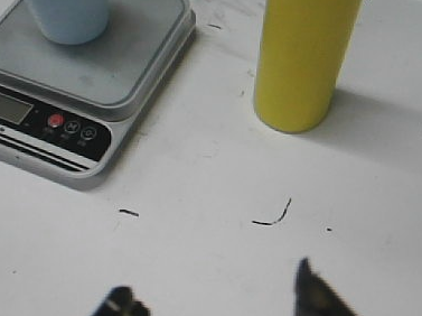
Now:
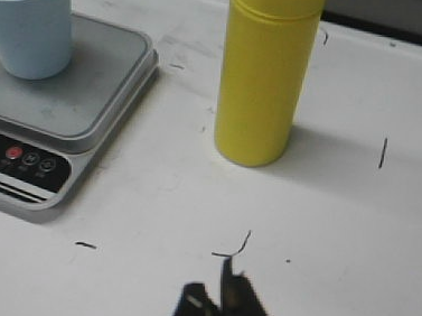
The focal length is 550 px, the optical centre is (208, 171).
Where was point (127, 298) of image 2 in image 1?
[168, 266]
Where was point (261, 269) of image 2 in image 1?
[303, 238]
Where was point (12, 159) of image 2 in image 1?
[54, 127]
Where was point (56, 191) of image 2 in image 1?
[98, 159]
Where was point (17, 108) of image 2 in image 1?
[57, 75]
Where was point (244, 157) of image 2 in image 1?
[284, 123]
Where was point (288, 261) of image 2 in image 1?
[329, 230]
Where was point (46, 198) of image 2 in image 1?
[89, 167]
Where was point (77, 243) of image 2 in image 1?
[120, 211]
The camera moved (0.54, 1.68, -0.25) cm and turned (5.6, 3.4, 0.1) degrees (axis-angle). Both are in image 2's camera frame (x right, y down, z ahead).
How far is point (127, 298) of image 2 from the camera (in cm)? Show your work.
In image 1: (168, 266)
Lens distortion: small
With the camera's turn undone = (168, 266) rotated by (-5.6, -3.4, -0.1) degrees = (134, 323)
Parallax in y = 323 - 298 = 25 px
Pixels from centre = 323 - 171 = 152 px
Depth = (focal length · move down - pixels from centre · move ahead) / parallax = (550 · 1.68 - 152 · (-0.25)) / 25 = (924 - (-38)) / 25 = 962 / 25 = 38.5 cm
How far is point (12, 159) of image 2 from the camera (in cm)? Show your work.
In image 1: (54, 127)
Lens distortion: small
With the camera's turn undone = (54, 127) rotated by (-5.6, -3.4, -0.1) degrees = (19, 181)
Parallax in y = 181 - 159 = 22 px
Pixels from centre = 181 - 171 = 10 px
Depth = (focal length · move down - pixels from centre · move ahead) / parallax = (550 · 1.68 - 10 · (-0.25)) / 22 = (924 - (-2.5)) / 22 = 926.5 / 22 = 42.1 cm
